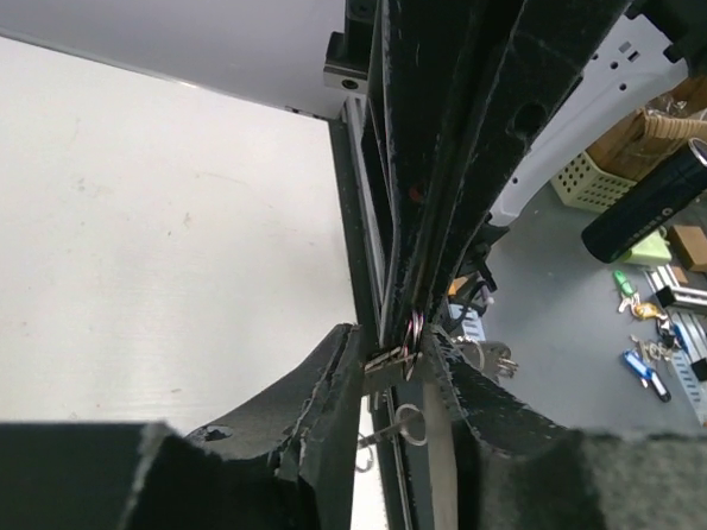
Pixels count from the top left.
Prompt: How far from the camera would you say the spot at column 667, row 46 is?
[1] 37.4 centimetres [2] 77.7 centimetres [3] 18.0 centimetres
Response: [1] 37.4 centimetres

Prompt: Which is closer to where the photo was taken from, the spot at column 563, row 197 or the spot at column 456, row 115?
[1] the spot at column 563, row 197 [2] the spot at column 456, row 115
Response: [2] the spot at column 456, row 115

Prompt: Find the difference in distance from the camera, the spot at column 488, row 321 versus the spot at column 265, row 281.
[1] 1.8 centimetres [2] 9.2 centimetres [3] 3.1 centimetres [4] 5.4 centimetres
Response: [2] 9.2 centimetres

